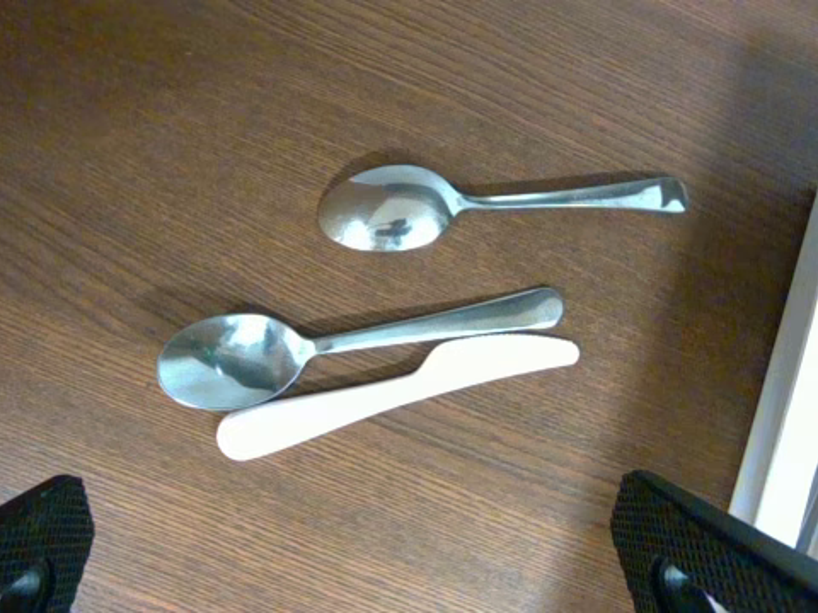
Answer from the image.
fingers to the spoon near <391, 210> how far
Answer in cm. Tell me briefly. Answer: 18.9cm away.
